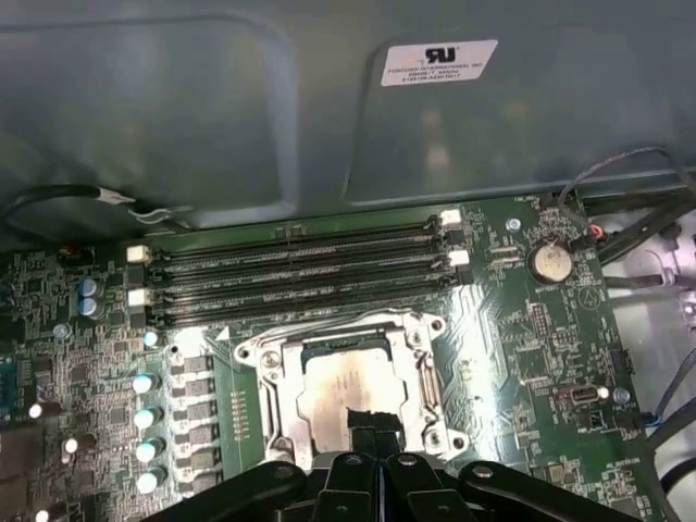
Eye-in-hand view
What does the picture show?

A black gripper reaches over a green computer motherboard inside a grey metal case, with cables at the sides.

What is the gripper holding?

Nothing that can be seen.

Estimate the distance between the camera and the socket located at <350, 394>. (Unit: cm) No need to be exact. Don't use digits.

Twenty centimetres.

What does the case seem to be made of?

It seems to be made of grey sheet metal.

